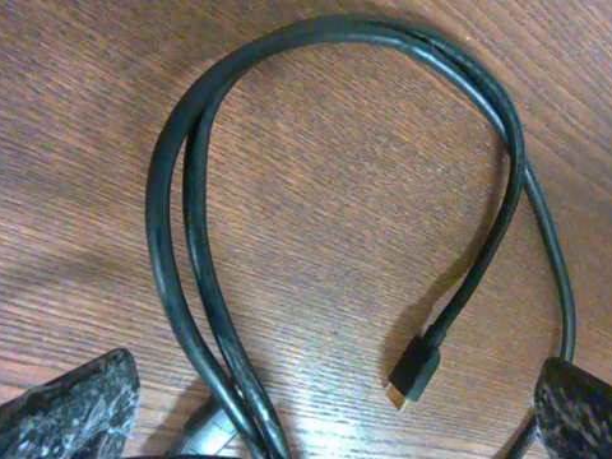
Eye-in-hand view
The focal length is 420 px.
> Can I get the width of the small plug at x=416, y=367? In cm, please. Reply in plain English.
Measured across, the small plug at x=416, y=367 comes to 1.3 cm.
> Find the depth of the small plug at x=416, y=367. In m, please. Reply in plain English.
In this image, the depth of the small plug at x=416, y=367 is roughly 0.164 m.
